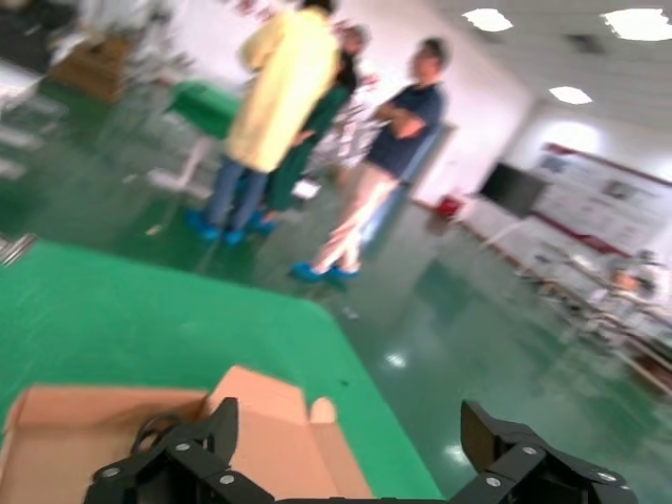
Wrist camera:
### Which is farther away in this picture, the spot at pixel (151, 234) or the spot at pixel (526, 273)? Reply in plain English.
The spot at pixel (526, 273) is more distant.

### What distance is there between the spot at pixel (575, 140) and the spot at pixel (198, 365)? Round it. Reply in plain English.
6.5 m

### What's the 3D distance the spot at pixel (90, 144) to the spot at pixel (151, 234)? Round it. Reply in plain English.
Estimated: 1.2 m.

### How much distance separates the camera from the spot at pixel (198, 365)? Round it. Reply in plain English.
Depth: 0.6 m.

### Identify the one closer to the camera: the spot at pixel (124, 19) or the spot at pixel (575, 140). Reply in plain English.
Closer: the spot at pixel (124, 19)

